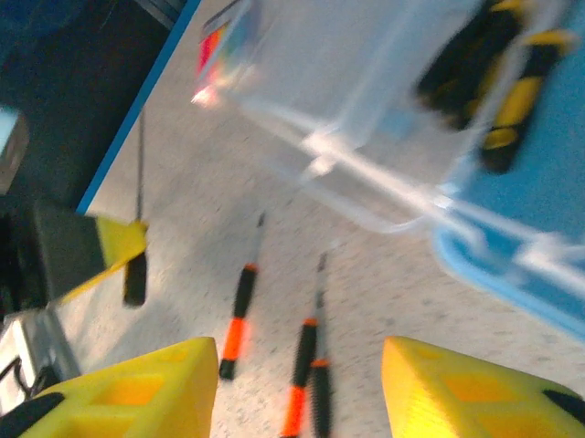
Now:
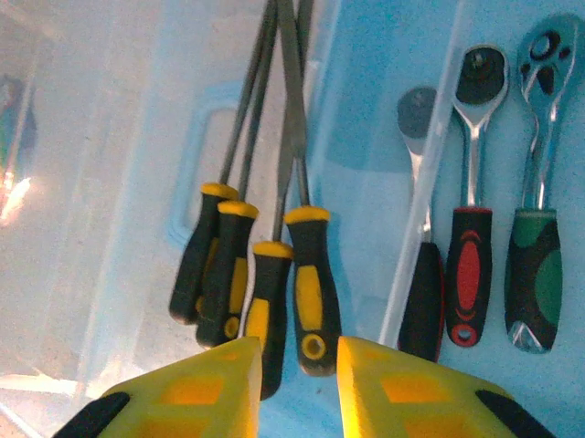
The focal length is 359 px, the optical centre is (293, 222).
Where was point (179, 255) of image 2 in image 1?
[366, 135]
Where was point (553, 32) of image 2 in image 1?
out of view
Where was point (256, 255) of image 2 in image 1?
[528, 44]
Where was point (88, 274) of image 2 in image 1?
[269, 146]
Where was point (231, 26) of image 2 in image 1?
out of view
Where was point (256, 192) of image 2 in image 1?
hidden
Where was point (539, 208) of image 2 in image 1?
out of view
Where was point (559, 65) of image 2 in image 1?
out of view
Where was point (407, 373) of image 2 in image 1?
on the gripper
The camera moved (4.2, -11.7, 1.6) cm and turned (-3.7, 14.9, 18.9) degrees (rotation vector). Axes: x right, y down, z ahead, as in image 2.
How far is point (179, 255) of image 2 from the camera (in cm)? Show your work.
Match in image 1: (366, 135)
Lens distortion: small
With the camera's turn undone = (366, 135) rotated by (3.7, -14.9, -18.9) degrees = (238, 107)
Disparity in y = 107 - 255 = -148 px
Pixels from centre = 107 - 222 = -115 px
Depth = (focal length · move down - pixels from centre · move ahead) / disparity = (359 · (-11.7) - (-115) · 1.6) / (-148) = (-4200.3 - (-184)) / (-148) = -4016.3 / (-148) = 27.1 cm
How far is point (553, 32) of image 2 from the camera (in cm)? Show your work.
Match in image 1: out of view, so can't triangulate
Estimated depth ≈ 16.3 cm
